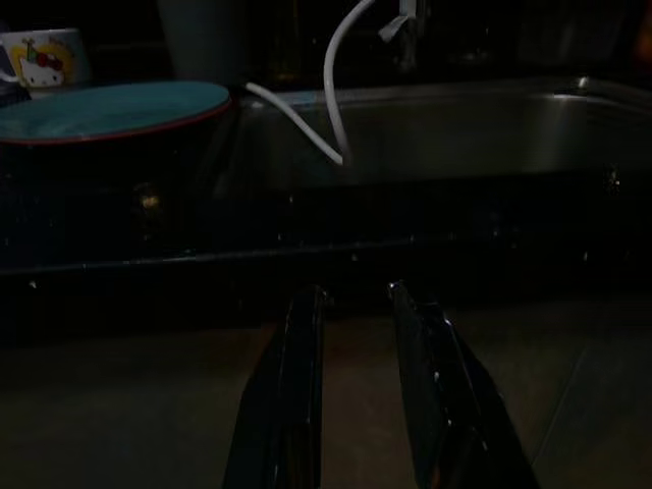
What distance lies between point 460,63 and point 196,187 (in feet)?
1.76

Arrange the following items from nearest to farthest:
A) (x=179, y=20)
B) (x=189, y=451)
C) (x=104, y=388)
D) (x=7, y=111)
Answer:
(x=104, y=388) → (x=189, y=451) → (x=7, y=111) → (x=179, y=20)

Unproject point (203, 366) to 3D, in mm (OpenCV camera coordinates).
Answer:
(-83, 81, 270)

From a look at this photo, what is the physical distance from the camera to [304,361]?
0.08m

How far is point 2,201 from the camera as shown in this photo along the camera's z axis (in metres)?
0.27

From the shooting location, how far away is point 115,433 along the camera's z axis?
0.30 metres

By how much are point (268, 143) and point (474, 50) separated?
38.4 cm

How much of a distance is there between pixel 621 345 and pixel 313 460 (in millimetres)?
307

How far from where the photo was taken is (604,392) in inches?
12.60

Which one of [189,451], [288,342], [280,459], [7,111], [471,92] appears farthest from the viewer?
[471,92]

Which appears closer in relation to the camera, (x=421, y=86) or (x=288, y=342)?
(x=288, y=342)

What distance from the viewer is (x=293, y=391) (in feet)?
0.23

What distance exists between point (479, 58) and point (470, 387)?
722 mm

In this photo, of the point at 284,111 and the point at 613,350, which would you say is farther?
the point at 284,111

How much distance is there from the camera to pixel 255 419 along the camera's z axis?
0.222 ft

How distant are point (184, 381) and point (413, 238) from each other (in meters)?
0.18

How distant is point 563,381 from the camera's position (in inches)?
12.12

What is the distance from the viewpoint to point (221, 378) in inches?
10.86

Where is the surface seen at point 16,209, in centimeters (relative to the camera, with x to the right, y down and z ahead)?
(-19.5, -2.1, 25.6)

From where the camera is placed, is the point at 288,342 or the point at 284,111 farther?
the point at 284,111

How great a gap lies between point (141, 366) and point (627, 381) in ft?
1.16

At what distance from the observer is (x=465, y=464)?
68 mm

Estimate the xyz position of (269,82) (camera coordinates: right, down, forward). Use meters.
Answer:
(-0.092, -0.244, 0.630)
